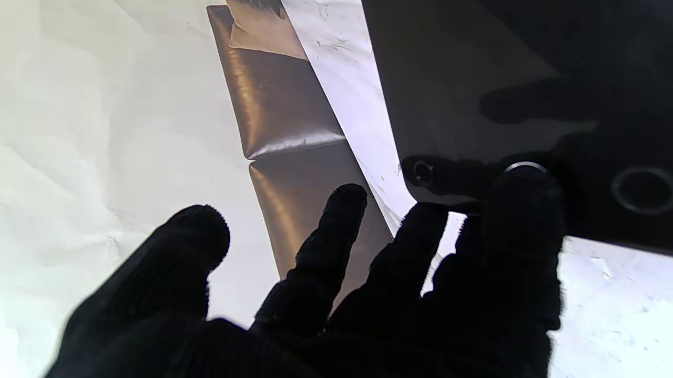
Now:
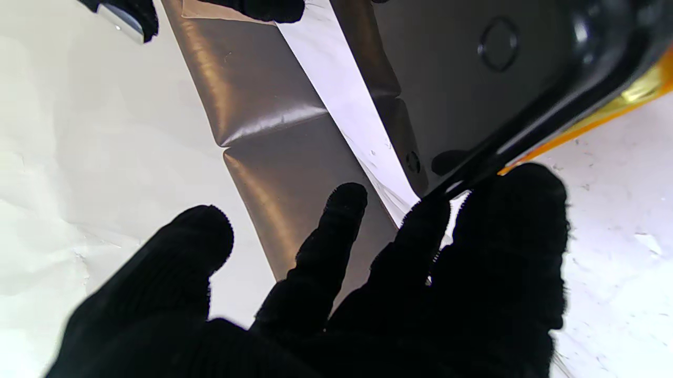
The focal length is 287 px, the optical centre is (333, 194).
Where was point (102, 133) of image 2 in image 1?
[148, 136]
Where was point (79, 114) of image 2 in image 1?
[131, 118]
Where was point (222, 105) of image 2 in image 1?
[253, 123]
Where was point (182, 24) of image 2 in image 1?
[228, 52]
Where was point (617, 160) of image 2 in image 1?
hidden
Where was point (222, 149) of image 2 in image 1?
[248, 161]
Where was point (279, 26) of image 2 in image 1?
[311, 61]
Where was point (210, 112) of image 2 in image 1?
[242, 129]
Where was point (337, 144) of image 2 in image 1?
[351, 168]
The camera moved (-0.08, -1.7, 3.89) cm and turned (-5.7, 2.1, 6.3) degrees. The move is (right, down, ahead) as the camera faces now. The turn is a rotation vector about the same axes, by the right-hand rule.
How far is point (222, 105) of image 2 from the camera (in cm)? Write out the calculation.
Match in image 1: (253, 123)
Lens distortion: small
With the camera's turn undone = (253, 123) rotated by (5.7, -2.1, -6.3) degrees = (230, 101)
Parallax in x = 230 - 222 = 8 px, too small to triangulate
Estimated depth ~ 44.2 cm
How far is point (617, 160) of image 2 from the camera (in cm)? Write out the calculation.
Match in image 1: hidden, so can't triangulate
Estimated depth ~ 14.6 cm
